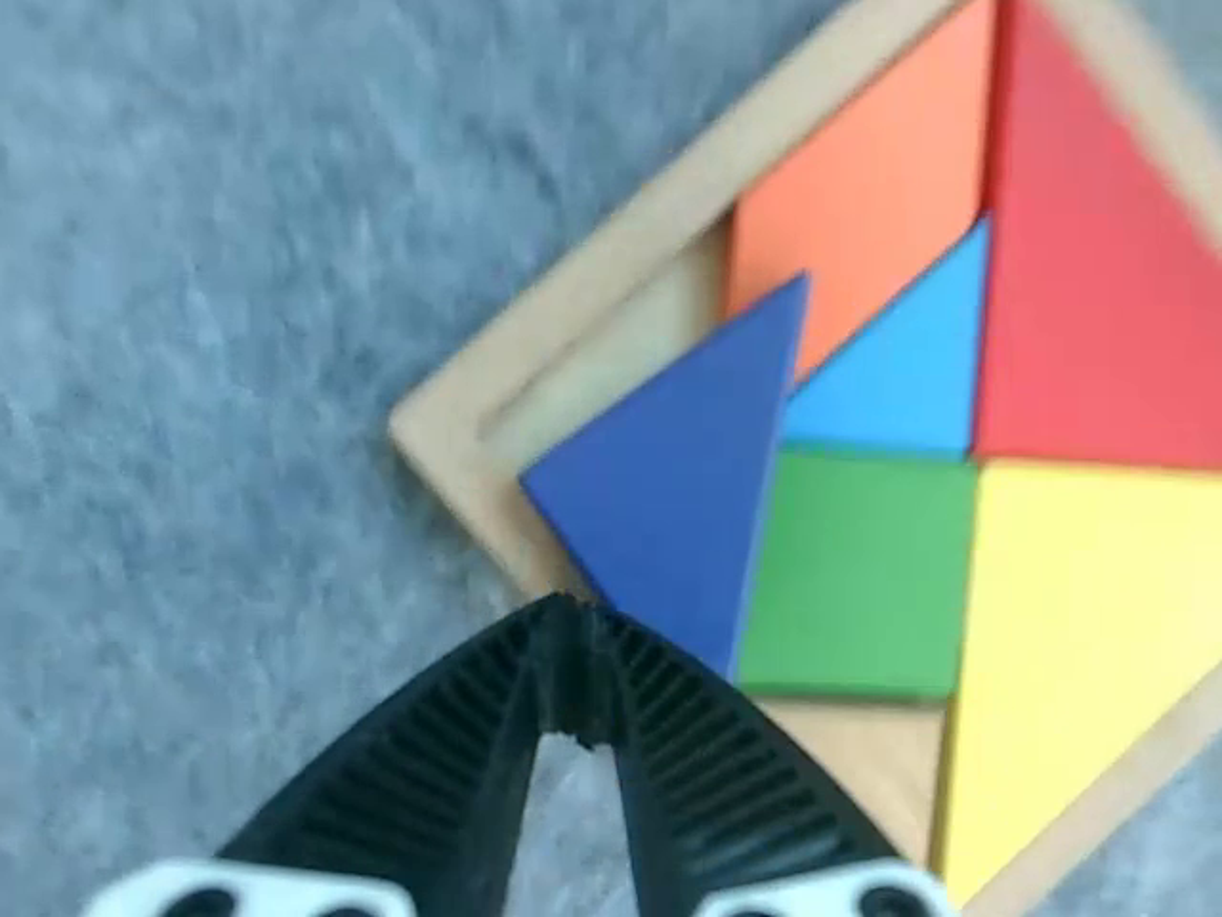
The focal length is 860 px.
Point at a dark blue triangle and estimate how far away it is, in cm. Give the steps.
Position in the image: (655, 488)
Opposite edges: (570, 438), (769, 477)
Apparent size = √((769 − 570)² + (477 − 438)²) = 203 px
True size ≈ 2.8 cm
Depth = focal length × true size ÷ apparent size = 860 × 2.8 ÷ 203 = 11.9 cm
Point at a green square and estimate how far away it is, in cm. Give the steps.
Position in the image: (860, 597)
Opposite edges: (846, 693), (868, 458)
Apparent size = √((868 − 846)² + (693 − 458)²) = 236 px
True size ≈ 3.5 cm
Depth = focal length × true size ÷ apparent size = 860 × 3.5 ÷ 236 = 12.8 cm
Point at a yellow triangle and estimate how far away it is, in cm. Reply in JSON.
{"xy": [1096, 562], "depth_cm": 13.0}
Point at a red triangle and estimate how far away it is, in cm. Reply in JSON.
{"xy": [1100, 371], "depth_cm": 12.8}
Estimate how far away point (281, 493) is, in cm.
12.9
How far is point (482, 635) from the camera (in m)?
0.108
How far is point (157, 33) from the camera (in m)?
0.123
